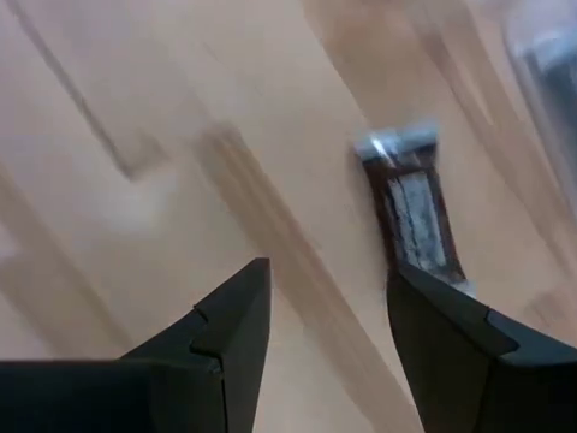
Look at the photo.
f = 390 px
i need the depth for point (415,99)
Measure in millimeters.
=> 154 mm
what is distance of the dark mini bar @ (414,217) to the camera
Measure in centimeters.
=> 14.9 cm
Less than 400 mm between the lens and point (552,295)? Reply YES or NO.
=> YES
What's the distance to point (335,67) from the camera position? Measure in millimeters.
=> 150 mm
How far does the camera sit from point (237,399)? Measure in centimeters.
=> 7.0 cm
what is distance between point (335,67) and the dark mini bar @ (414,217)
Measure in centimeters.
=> 6.5 cm
